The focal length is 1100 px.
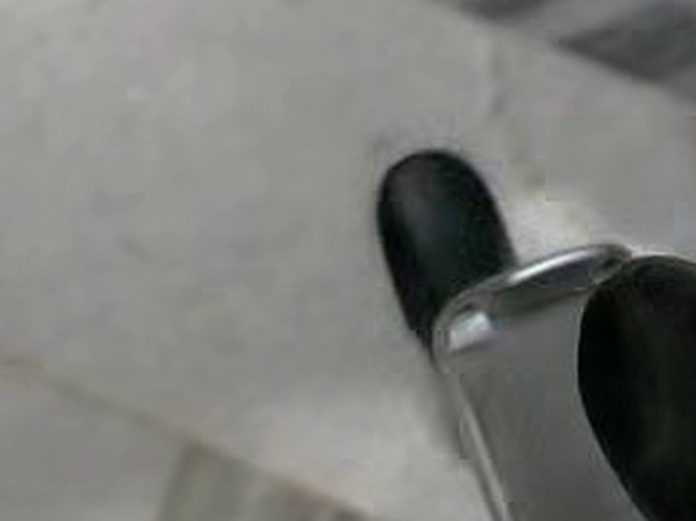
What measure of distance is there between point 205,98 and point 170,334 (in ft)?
0.445

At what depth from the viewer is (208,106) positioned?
60.9cm

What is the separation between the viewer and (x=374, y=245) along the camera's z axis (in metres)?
0.626

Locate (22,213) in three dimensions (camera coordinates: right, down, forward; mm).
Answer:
(-184, -26, 604)

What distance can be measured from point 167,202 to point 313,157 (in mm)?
86

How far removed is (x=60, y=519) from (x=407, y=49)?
335 millimetres

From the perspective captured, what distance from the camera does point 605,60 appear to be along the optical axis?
2.050 ft

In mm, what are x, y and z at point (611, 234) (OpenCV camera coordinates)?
(145, -14, 635)

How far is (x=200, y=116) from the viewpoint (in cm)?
60.9

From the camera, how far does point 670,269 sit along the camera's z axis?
100 millimetres

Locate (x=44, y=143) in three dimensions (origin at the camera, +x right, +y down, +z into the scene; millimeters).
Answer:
(-171, -66, 601)

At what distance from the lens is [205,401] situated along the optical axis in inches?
24.64

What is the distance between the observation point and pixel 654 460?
9.7 cm

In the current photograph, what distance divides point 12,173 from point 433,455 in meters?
0.290

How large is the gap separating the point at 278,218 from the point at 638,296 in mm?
523

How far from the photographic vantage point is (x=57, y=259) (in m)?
0.609

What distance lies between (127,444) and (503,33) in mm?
315

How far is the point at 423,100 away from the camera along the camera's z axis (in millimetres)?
619
